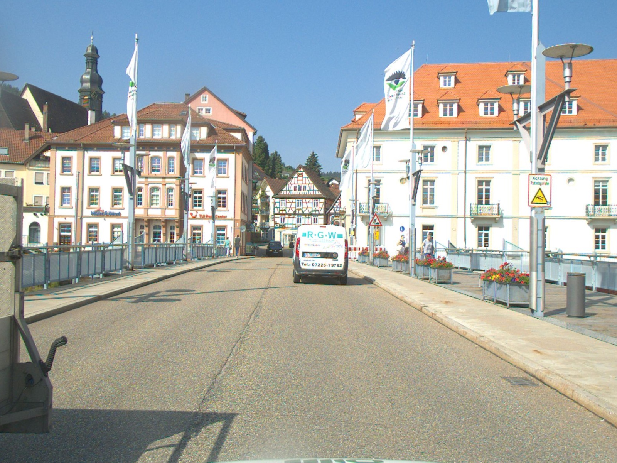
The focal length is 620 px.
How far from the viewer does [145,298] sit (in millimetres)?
13454

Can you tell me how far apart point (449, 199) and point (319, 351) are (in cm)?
4542

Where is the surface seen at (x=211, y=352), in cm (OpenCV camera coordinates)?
(-117, 139, 748)

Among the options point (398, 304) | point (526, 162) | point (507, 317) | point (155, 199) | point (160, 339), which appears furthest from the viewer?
point (155, 199)

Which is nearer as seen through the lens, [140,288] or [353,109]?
[140,288]

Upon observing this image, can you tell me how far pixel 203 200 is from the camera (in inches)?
2463

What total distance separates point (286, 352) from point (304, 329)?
2.20 meters

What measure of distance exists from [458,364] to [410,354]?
0.74m

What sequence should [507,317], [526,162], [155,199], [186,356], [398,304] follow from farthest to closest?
[155,199], [526,162], [398,304], [507,317], [186,356]

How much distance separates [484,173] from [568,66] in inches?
1658

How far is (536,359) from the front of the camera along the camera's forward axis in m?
7.21

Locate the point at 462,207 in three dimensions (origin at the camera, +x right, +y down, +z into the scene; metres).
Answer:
(12.72, -1.87, 51.53)

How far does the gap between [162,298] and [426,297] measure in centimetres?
608

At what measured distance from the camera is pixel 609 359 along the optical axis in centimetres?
727

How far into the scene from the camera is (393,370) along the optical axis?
22.6 ft

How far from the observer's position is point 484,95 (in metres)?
52.5

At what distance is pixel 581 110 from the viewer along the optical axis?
170ft

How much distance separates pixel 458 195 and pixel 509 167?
4615mm

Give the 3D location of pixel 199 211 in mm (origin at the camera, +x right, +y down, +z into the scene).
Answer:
(-10916, -1938, 62491)

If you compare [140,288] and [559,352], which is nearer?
[559,352]

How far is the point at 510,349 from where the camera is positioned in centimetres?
791

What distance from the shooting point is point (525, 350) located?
782 centimetres

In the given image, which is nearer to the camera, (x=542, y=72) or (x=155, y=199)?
(x=542, y=72)
